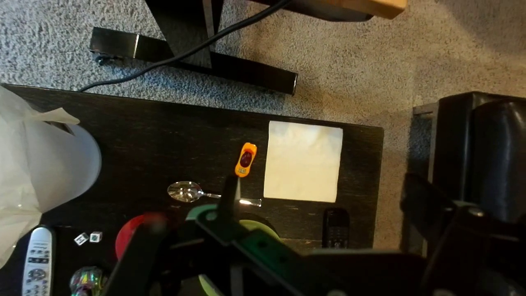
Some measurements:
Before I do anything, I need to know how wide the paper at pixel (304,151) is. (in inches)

Around 6.5 inches, I'd say.

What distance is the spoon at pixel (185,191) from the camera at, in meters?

The spoon at pixel (185,191) sits about 0.621 meters away.

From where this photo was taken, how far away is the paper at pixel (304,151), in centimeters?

Approximately 66.3 centimeters.

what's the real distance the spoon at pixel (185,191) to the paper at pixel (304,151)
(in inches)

Around 10.5 inches, point to point.

